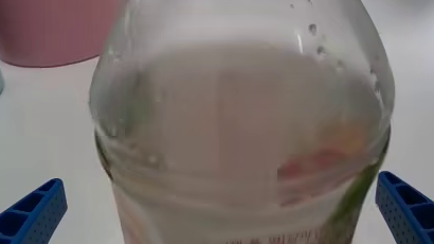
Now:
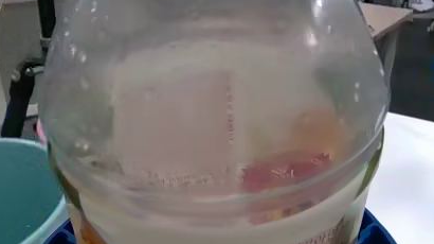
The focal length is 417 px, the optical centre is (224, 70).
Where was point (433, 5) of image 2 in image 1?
out of view
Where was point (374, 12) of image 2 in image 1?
out of view
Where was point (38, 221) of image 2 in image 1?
out of view
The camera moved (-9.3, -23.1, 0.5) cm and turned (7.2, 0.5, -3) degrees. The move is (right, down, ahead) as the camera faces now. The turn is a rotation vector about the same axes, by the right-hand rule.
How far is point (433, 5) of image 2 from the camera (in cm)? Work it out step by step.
Same point in image 1: out of view, so can't triangulate
Estimated depth ≈ 541.3 cm
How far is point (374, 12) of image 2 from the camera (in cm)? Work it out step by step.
Same point in image 1: out of view, so can't triangulate
Estimated depth ≈ 220.0 cm
